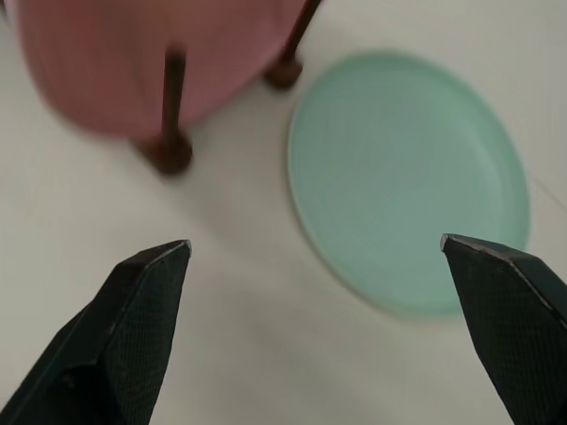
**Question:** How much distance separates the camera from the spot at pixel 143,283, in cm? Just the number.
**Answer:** 7.3

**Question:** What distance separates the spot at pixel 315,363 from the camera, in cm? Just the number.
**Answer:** 22.3

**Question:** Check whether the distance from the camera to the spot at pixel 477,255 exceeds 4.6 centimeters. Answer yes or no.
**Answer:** yes

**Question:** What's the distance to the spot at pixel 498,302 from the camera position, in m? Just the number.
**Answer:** 0.079

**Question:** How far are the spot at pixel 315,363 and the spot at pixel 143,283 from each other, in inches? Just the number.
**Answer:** 6.9

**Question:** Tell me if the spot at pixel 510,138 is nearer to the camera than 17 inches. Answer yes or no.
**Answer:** yes

